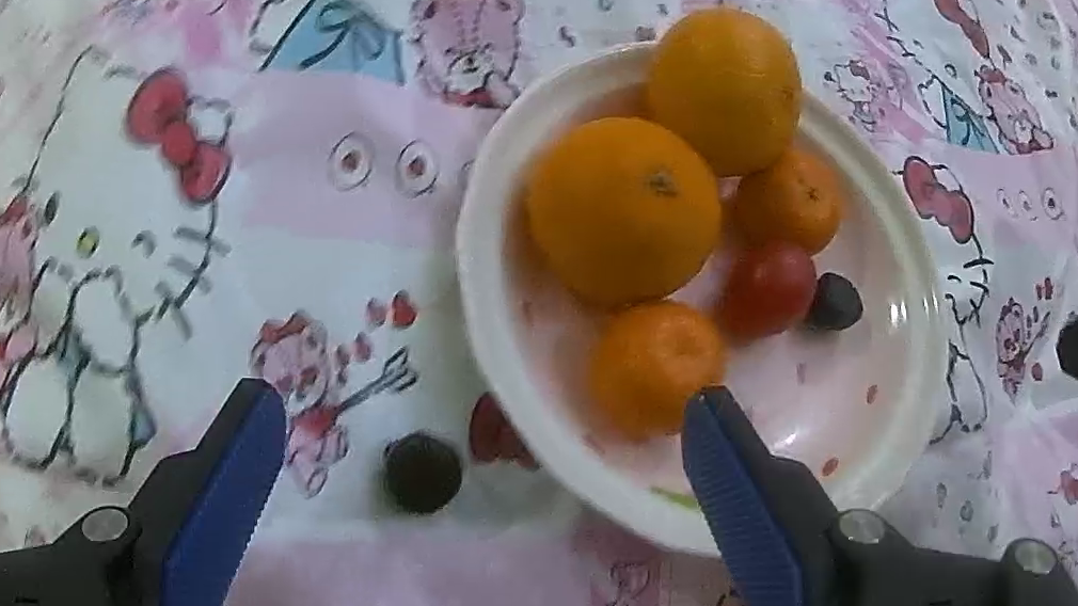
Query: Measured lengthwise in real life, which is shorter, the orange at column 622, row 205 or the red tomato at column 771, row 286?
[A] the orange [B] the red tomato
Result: [B] the red tomato
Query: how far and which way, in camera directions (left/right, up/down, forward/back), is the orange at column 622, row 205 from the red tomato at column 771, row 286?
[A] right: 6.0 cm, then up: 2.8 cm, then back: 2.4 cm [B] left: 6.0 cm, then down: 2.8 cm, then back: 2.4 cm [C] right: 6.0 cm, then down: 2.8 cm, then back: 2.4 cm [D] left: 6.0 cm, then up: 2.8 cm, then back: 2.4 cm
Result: [D] left: 6.0 cm, then up: 2.8 cm, then back: 2.4 cm
